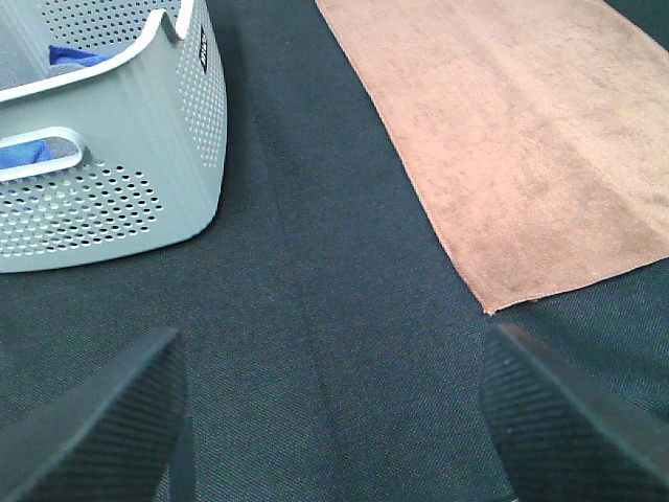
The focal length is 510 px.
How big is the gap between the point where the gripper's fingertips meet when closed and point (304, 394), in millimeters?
229

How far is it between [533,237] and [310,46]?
35.0cm

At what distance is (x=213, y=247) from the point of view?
423 mm

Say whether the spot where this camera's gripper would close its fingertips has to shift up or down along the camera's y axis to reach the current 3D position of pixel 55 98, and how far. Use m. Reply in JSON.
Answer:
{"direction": "up", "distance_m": 0.106}

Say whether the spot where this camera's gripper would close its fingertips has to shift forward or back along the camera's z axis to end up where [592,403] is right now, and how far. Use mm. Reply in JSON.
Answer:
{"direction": "back", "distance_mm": 36}

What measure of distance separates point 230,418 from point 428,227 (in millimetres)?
208

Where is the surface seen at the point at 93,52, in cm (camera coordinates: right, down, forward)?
(-26.5, -19.4, 57.7)

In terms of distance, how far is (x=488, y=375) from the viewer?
117 mm

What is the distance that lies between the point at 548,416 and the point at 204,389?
0.291 meters

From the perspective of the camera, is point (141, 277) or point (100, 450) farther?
point (141, 277)

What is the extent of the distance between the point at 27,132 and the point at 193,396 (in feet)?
0.635

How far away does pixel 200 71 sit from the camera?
1.372ft

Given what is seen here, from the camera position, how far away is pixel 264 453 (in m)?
0.313

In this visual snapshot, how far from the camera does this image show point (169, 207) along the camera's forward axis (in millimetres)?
391

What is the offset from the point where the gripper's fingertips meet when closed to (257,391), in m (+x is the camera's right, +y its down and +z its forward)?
(-0.049, 0.075, 0.218)

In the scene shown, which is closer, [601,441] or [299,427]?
[601,441]

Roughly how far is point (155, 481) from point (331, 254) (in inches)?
12.13

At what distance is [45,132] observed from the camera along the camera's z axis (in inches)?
12.32

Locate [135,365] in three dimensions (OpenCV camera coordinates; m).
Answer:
(-0.036, 0.025, 0.096)

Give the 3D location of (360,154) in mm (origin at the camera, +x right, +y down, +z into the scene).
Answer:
(26, -69, 481)

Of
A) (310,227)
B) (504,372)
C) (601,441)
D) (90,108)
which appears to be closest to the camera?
(601,441)

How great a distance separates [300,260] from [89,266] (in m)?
0.173

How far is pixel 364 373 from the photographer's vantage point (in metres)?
0.341

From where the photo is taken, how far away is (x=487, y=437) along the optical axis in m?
0.311

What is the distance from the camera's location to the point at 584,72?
53.0 centimetres

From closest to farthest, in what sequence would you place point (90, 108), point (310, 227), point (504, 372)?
point (504, 372) < point (90, 108) < point (310, 227)
